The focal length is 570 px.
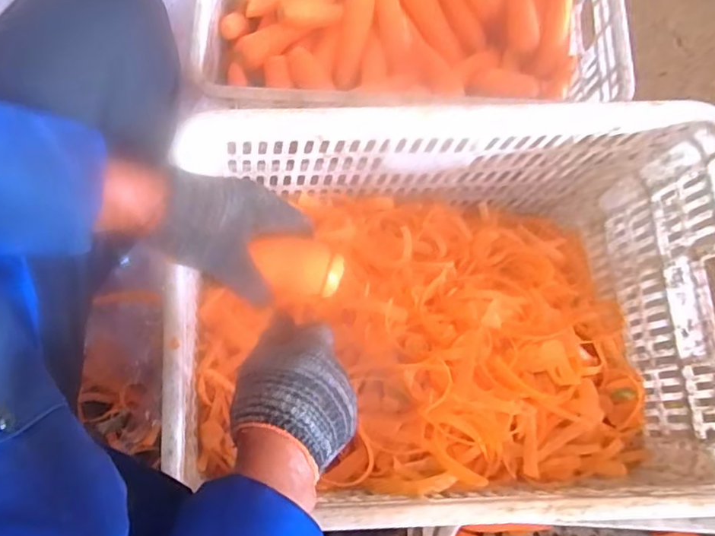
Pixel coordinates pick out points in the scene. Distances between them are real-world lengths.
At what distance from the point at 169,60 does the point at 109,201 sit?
0.160m

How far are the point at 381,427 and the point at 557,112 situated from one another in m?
0.398

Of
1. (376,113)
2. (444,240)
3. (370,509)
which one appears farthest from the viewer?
(444,240)

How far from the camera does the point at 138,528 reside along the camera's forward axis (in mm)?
328

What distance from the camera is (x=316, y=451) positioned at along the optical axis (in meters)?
0.406

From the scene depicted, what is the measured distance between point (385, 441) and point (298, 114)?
36.7cm

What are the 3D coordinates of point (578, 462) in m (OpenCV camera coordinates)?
(0.246, 0.228, 0.705)

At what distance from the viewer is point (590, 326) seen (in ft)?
2.767

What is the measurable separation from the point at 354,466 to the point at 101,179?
0.408 meters

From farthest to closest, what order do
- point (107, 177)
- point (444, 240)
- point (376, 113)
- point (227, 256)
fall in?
1. point (444, 240)
2. point (376, 113)
3. point (227, 256)
4. point (107, 177)

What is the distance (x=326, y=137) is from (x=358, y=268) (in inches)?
7.42

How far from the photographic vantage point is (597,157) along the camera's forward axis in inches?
31.05

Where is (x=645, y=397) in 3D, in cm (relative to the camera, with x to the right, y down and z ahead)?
(35.5, 16.9, 80.0)

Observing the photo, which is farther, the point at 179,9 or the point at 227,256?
the point at 179,9

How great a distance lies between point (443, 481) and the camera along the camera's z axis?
23.17 inches

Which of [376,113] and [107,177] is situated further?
[376,113]

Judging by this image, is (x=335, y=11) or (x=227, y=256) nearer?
(x=227, y=256)

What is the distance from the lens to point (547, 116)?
27.10 inches

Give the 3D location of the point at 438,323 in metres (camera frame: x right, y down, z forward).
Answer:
(0.091, 0.071, 0.726)

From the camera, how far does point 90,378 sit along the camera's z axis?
764 millimetres

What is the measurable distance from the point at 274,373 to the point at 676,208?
0.582 metres

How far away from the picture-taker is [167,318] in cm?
52.7

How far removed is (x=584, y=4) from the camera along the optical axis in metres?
0.869
